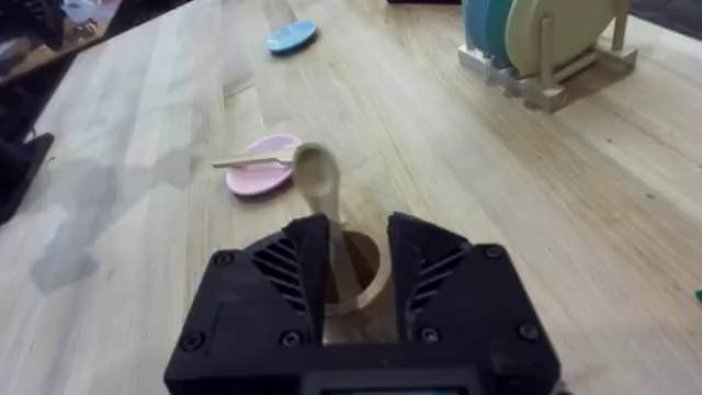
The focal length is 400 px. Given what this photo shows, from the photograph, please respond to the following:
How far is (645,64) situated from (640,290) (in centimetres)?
20.5

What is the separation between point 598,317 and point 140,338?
0.299 m

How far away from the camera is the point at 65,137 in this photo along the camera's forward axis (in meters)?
0.618

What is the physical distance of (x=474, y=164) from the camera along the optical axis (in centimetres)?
30.4

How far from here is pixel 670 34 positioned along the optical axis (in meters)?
0.331

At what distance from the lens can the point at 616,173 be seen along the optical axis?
25.9 cm

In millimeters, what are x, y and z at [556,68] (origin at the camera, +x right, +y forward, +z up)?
(162, 324, 100)

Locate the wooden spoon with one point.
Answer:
(319, 192)

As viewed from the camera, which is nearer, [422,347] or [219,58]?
[422,347]

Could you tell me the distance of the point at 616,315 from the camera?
7.98 inches

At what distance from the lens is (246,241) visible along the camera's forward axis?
1.074 feet

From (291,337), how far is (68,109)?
31.27 inches

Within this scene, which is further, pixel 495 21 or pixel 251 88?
pixel 251 88

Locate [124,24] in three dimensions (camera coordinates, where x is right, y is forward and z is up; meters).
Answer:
(-0.879, 1.522, 0.636)

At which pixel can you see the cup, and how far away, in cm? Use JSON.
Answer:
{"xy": [362, 269], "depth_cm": 22.9}

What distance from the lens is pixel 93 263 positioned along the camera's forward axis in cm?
37.5

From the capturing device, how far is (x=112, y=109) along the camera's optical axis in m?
0.636

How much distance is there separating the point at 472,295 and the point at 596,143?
0.704 feet

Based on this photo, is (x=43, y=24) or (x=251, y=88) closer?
(x=43, y=24)
